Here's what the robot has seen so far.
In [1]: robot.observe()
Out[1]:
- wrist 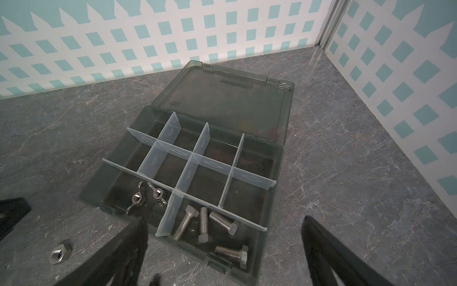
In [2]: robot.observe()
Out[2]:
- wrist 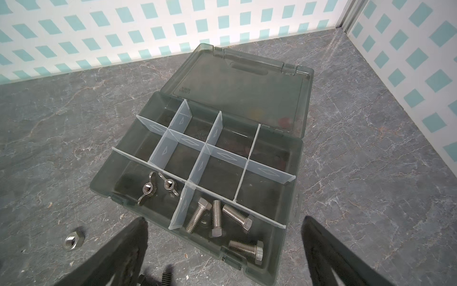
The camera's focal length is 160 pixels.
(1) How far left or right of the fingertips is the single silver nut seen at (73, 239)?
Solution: Left: 241 millimeters.
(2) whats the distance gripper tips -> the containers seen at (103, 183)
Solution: About 270 millimeters.
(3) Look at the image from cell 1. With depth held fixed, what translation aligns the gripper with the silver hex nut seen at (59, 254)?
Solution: Left: 264 millimeters and down: 186 millimeters.
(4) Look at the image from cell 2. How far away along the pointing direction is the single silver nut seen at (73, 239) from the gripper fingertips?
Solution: About 102 millimeters.
